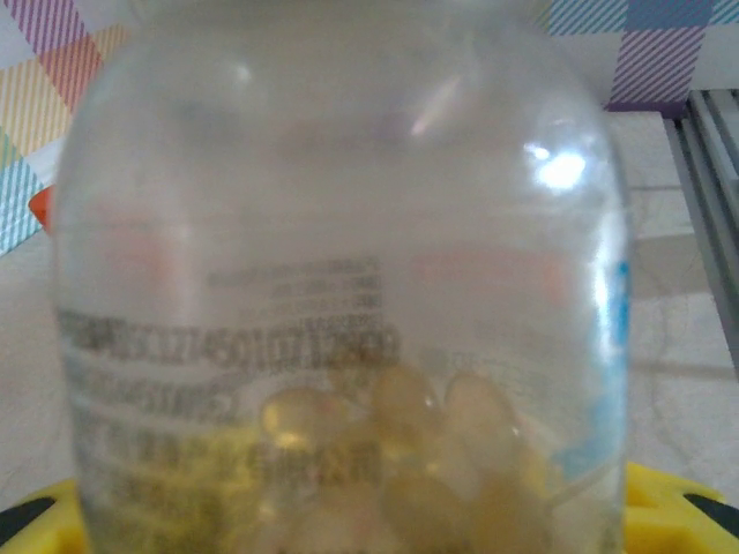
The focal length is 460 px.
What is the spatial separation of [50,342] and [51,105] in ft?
1.123

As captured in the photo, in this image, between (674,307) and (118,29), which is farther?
(118,29)

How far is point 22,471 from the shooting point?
11.92 inches

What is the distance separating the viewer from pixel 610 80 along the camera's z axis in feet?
1.949

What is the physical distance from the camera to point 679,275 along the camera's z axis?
1.131 feet

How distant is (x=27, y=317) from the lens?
429 mm

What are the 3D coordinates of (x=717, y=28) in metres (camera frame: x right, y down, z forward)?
(0.414, -0.292, 0.526)

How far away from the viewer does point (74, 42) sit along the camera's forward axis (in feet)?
1.928

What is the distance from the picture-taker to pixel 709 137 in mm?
490

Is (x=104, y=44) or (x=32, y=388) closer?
(x=32, y=388)

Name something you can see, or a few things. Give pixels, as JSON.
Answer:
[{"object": "clear bottle", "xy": [345, 287]}]

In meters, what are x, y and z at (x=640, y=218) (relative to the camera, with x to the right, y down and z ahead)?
(0.248, -0.054, 0.401)

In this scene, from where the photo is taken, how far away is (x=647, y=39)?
552 millimetres

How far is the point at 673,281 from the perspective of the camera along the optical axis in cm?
34.1

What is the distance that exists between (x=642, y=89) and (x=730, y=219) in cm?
27.5

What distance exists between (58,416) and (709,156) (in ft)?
2.145

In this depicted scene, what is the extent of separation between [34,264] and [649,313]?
602 mm
